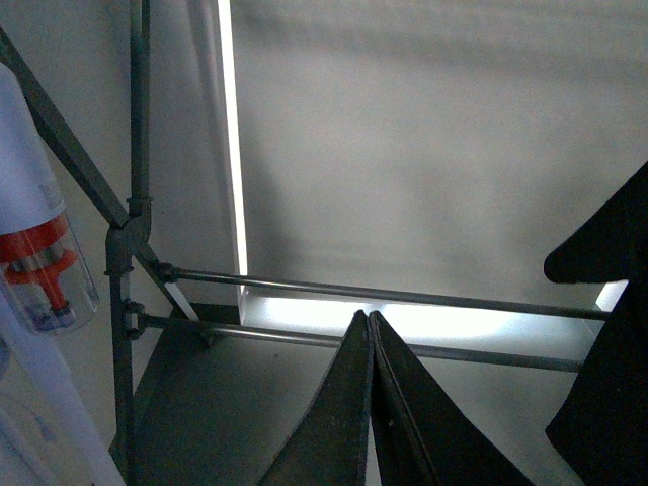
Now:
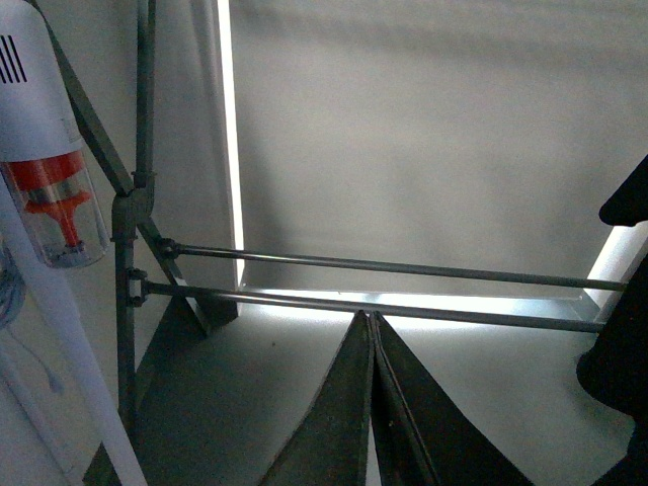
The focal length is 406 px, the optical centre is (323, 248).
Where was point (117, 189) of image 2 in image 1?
[111, 221]
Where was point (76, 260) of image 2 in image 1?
[63, 323]
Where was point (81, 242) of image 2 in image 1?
[67, 304]
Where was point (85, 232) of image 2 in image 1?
[72, 294]
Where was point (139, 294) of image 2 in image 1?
[136, 326]
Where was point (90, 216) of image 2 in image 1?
[77, 278]
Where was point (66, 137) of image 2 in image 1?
[45, 204]
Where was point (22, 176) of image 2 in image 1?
[2, 249]
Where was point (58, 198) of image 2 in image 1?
[40, 266]
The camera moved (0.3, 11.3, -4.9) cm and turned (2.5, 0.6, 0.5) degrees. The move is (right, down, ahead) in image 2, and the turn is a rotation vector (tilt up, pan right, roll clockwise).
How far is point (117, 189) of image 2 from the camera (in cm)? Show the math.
Same point in image 1: (111, 221)
Lens distortion: small
Corrected for the turn = (111, 221) rotated by (-2.5, -0.6, -0.5) degrees = (106, 241)
Shift in y = 241 - 189 = 52 px
Pixels from centre = 241 - 248 = -7 px
Depth = (focal length × move down - pixels from centre × move ahead) / shift = (406 × 11.3 - (-7) × (-4.9)) / 52 = (4587.8 - 34.3) / 52 = 4553.5 / 52 = 87.6 cm
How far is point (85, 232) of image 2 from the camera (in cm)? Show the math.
Same point in image 1: (72, 294)
Lens distortion: small
Corrected for the turn = (72, 294) rotated by (-2.5, -0.6, -0.5) degrees = (65, 315)
Shift in y = 315 - 232 = 83 px
Pixels from centre = 315 - 248 = 67 px
Depth = (focal length × move down - pixels from centre × move ahead) / shift = (406 × 11.3 - 67 × (-4.9)) / 83 = (4587.8 - (-328.3)) / 83 = 4916.1 / 83 = 59.2 cm
